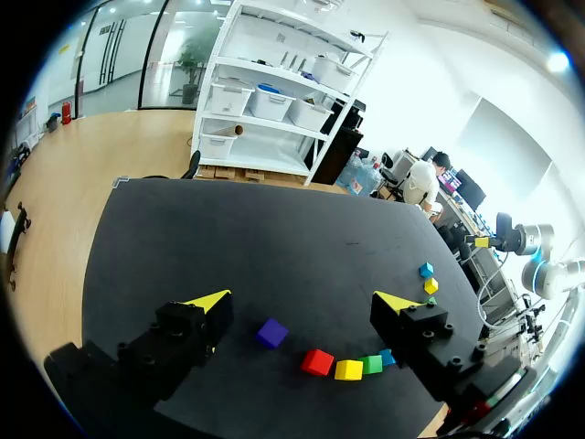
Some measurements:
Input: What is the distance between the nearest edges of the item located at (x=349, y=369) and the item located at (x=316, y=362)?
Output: Approximately 2 centimeters
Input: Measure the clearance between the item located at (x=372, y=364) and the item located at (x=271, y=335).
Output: Approximately 13 centimeters
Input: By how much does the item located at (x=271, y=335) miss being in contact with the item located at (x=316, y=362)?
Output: Approximately 4 centimeters
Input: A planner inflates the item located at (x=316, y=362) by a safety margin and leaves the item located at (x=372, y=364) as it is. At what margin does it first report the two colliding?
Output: Approximately 6 centimeters
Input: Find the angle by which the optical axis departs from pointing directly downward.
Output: Approximately 49 degrees
